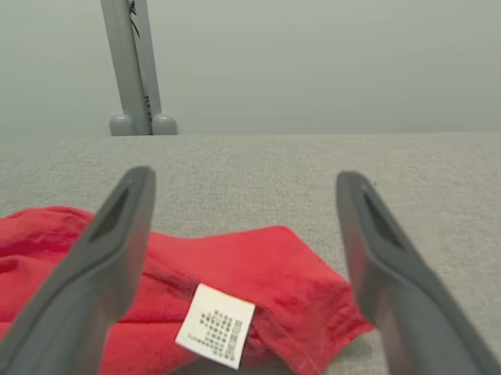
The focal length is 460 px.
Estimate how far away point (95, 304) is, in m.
0.07
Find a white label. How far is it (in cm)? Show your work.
Position in the image: (213, 331)
Edges: (206, 356), (229, 295)
Span in pixels = √((229 - 206)² + (356 - 295)²) = 65 px
Actual span ≈ 2.6 cm
Distance from the camera = focal length · actual span / span in pixels = 460 · 2.6 / 65 = 18.4 cm
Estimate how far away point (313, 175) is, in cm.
36.5
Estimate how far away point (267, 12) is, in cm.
64.3
